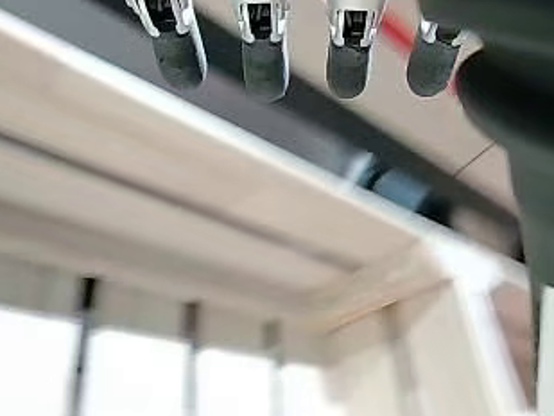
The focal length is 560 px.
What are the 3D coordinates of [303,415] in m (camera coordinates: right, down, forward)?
(0.021, 0.162, 0.433)

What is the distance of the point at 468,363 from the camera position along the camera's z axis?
394mm

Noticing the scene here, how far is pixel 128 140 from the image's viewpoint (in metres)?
0.30

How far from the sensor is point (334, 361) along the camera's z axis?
47.2cm

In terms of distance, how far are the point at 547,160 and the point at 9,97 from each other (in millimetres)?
270

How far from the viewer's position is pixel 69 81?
0.887 ft

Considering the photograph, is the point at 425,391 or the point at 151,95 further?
the point at 425,391

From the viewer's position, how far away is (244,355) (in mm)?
426

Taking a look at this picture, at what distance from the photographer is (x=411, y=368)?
42.7cm

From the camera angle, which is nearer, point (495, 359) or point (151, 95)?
point (151, 95)

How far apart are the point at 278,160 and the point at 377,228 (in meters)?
0.10

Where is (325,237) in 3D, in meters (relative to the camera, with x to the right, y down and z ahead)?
(0.034, 0.021, 0.388)

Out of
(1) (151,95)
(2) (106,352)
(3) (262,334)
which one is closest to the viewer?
(1) (151,95)

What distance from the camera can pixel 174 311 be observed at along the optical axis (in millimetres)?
406

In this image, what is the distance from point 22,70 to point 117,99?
4.2cm

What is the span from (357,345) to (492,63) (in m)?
0.43

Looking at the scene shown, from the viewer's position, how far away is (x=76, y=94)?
277mm

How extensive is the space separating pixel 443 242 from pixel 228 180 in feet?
0.58

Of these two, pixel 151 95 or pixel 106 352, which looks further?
pixel 106 352

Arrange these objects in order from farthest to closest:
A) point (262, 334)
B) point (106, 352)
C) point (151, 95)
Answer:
point (262, 334) → point (106, 352) → point (151, 95)

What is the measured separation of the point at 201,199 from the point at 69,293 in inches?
4.04

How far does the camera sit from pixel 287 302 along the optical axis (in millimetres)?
441

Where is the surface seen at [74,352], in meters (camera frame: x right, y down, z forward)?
(-0.121, 0.087, 0.343)
